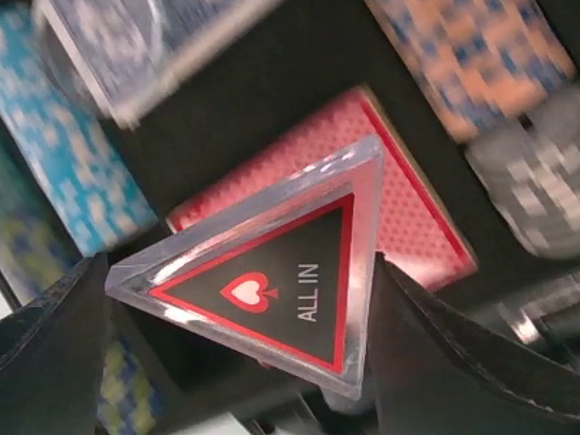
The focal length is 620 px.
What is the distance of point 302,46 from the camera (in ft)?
0.67

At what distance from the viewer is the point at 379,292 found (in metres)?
0.14

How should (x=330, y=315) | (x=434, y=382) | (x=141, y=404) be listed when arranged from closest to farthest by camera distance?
(x=434, y=382)
(x=330, y=315)
(x=141, y=404)

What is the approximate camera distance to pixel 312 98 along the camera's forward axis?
20.9 centimetres

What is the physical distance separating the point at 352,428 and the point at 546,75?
173mm

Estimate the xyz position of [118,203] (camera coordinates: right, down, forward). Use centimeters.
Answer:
(-6.9, -0.6, 24.3)

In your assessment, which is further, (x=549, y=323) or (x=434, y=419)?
(x=549, y=323)

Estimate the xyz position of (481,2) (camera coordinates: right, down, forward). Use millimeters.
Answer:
(51, -58, 169)

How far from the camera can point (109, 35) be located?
223 millimetres

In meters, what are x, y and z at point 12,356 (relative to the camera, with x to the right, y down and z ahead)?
(-0.040, 0.020, 0.087)

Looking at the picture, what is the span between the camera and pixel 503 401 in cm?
7.5

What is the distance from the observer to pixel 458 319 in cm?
10.9

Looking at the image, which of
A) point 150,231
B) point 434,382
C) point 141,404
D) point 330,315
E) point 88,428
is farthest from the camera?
point 141,404

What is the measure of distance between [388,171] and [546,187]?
46mm

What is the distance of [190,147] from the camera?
0.23m

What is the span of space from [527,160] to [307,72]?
74 mm

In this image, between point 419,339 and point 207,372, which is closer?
point 419,339

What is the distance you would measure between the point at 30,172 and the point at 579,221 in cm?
21.8

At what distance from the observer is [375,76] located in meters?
0.20

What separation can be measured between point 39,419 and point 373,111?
0.14m

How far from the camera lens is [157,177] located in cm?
24.3

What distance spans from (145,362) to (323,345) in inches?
5.91

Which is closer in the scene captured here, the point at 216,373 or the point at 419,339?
the point at 419,339
